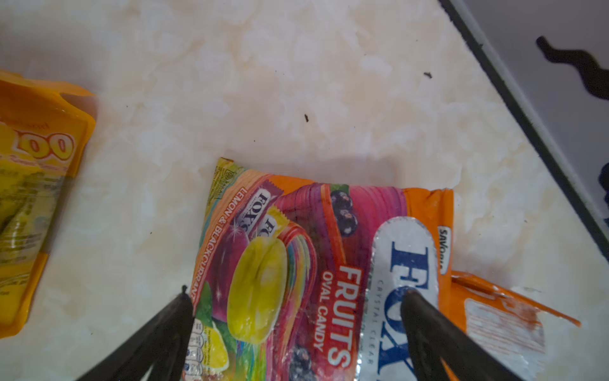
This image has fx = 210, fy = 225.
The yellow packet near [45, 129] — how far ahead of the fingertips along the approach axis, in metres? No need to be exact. 0.07 m.
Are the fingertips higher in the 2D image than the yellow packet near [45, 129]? No.
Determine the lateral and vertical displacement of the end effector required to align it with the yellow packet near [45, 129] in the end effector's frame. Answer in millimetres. Left 150 mm, then up 55 mm.
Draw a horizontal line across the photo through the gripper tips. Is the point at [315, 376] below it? Yes.
